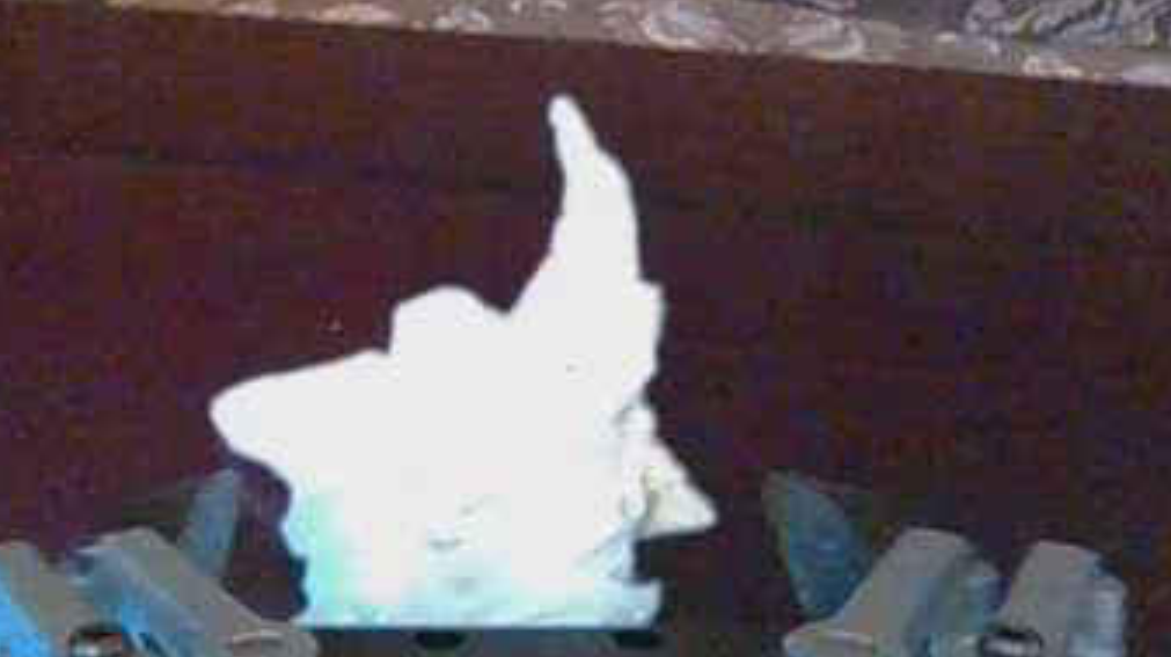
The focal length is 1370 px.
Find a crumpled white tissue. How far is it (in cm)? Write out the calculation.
Pixel: (463, 436)
Endpoints: (287, 509), (659, 337)
Size in pixels = sqrt((659 - 287)^2 + (509 - 337)^2) = 410 px
True size: about 6.8 cm
Depth = focal length * true size / size in pixels = 1370 * 6.8 / 410 = 22.7 cm
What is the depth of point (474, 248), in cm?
29.8
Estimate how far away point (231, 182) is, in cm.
32.1
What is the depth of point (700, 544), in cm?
22.9
